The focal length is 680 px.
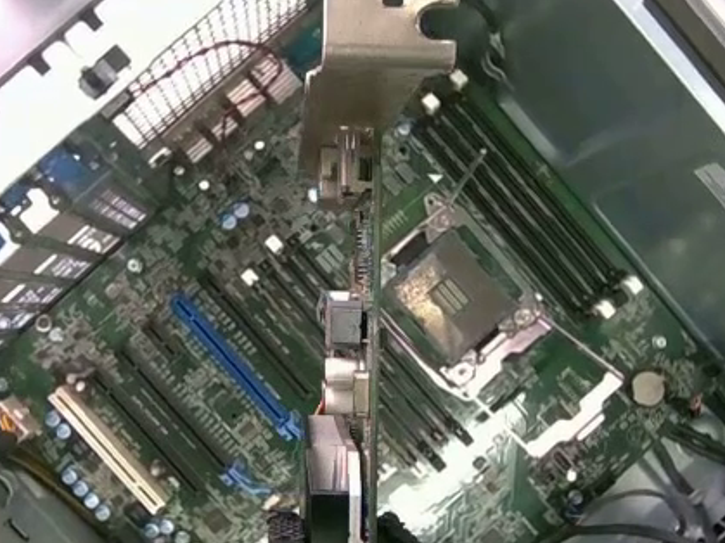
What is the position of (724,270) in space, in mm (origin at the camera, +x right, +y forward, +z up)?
(168, 332, 0)

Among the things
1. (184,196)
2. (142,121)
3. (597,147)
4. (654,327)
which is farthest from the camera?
(654,327)

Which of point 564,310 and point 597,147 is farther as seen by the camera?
point 564,310

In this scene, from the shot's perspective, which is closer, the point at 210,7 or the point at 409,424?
the point at 210,7

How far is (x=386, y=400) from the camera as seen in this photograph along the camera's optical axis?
38.1 centimetres

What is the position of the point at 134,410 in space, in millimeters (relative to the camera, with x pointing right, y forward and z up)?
(-125, 359, -76)

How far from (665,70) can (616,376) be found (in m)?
0.154

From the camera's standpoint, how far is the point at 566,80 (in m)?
0.327

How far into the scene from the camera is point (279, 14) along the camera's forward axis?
33.1 cm

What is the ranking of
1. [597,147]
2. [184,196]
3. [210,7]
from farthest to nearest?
[184,196]
[597,147]
[210,7]

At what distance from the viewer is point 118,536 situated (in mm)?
345

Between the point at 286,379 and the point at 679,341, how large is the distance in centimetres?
22.6

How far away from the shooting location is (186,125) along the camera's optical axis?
1.164 ft

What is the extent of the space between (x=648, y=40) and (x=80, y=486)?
337 millimetres

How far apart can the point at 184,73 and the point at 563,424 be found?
0.244 metres

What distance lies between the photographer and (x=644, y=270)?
0.396 m

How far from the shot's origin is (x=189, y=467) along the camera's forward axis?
36.6cm

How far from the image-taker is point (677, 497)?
40.8cm

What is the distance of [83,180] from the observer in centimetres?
26.6

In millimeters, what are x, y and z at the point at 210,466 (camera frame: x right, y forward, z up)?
(-85, 368, -109)

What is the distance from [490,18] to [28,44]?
0.258 meters
